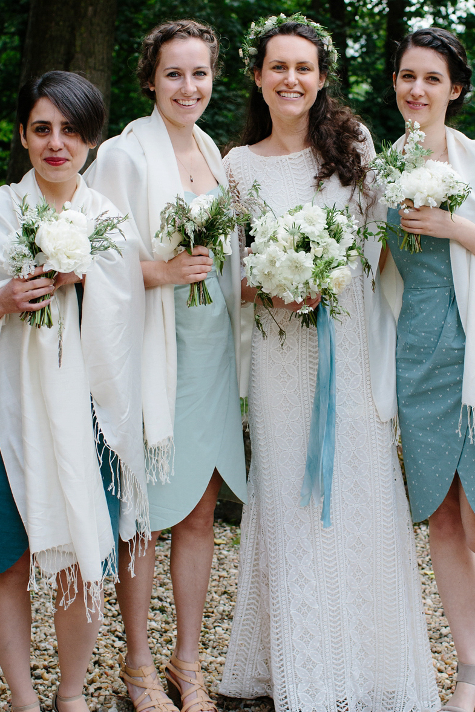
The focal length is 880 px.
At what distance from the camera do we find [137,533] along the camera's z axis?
10.3 ft

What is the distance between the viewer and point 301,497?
10.8ft

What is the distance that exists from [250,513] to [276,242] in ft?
3.63

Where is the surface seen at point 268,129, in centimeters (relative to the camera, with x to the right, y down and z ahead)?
(12, -91, 353)

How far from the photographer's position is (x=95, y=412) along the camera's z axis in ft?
9.54

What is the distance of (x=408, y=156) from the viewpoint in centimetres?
302

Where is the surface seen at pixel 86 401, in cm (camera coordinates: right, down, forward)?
(-48, 14, 283)

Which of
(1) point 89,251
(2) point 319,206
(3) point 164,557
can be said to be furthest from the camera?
(3) point 164,557

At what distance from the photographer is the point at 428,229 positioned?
120 inches

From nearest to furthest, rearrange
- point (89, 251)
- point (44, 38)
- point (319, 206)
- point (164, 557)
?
1. point (89, 251)
2. point (319, 206)
3. point (164, 557)
4. point (44, 38)

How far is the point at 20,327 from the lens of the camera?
2.82 m

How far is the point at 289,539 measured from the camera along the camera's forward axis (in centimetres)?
331

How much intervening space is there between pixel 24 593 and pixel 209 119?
7.64m

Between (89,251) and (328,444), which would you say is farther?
(328,444)

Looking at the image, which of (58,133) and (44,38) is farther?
(44,38)

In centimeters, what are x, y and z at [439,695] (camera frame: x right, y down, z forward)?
(81, 136, 356)

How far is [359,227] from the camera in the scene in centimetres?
329

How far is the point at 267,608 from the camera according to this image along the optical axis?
11.3 feet

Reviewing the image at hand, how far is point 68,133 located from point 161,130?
0.48m

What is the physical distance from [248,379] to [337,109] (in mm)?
1105

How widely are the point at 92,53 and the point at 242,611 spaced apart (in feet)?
14.0

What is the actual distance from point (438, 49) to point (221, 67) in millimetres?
915

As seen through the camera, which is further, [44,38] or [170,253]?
[44,38]
